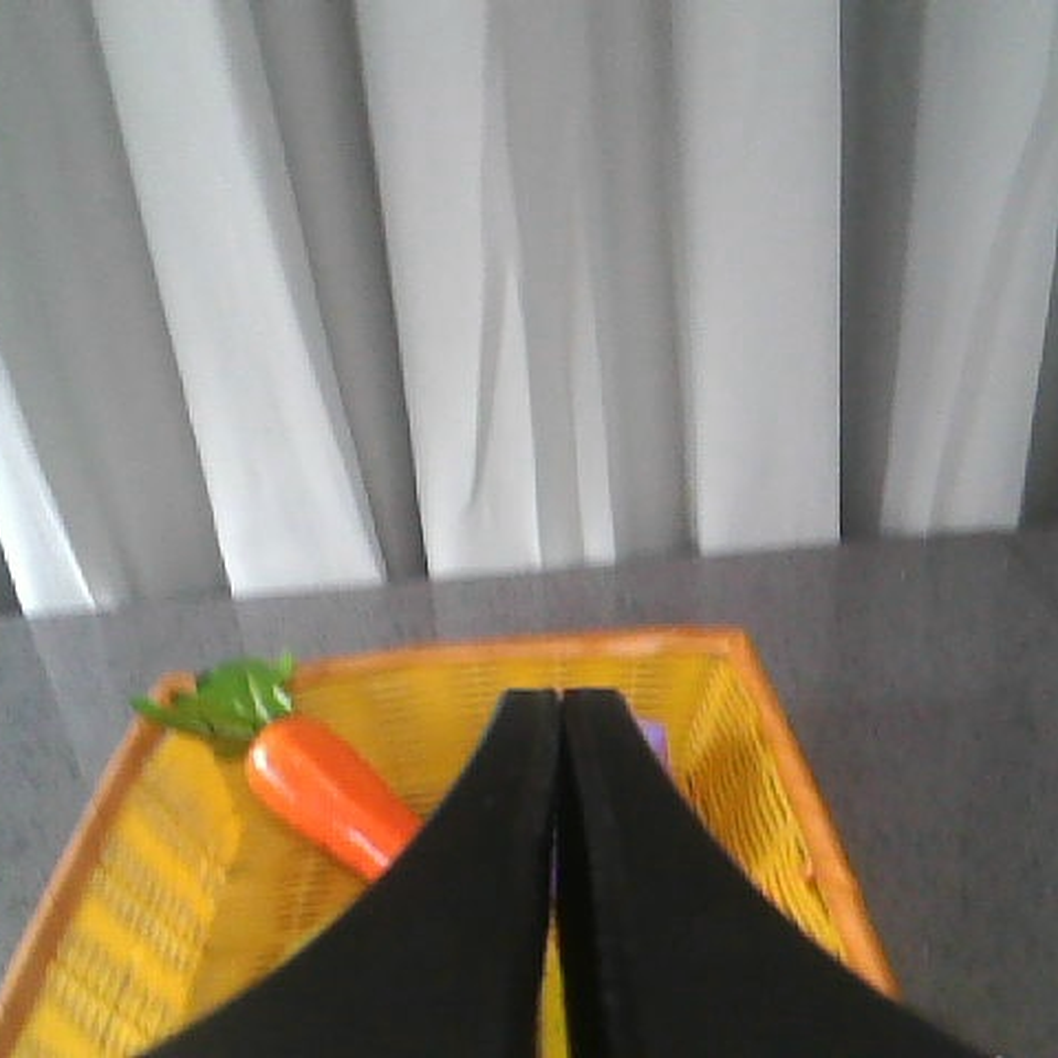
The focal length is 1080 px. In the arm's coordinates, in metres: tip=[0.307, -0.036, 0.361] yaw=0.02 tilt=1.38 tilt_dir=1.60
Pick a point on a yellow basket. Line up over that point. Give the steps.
Yellow basket: pixel (181, 893)
Going straight down, the gripper lands: below the image
Gap right in the image ≈ -0.180 m
Gap up in the image ≈ 0.222 m
Image right, in the arm's axes = (cos(yaw), sin(yaw)) = (cos(0.02), sin(0.02)) = (1.000, 0.020)
Image up, in the arm's axes = (-sin(yaw), cos(yaw)) = (-0.020, 1.000)
Move = gap right · image right + gap up · image up = -0.180 · (1.000, 0.020) + 0.222 · (-0.020, 1.000) = (-0.184, 0.218) m
Target = tip + move = (0.307, -0.036) + (-0.184, 0.218) = (0.123, 0.182) m
Length of the move = √((-0.184)² + 0.218²) = 0.285 m
Already lined up (within 0.02 m)? 0.285 ≥ 0.02, so no
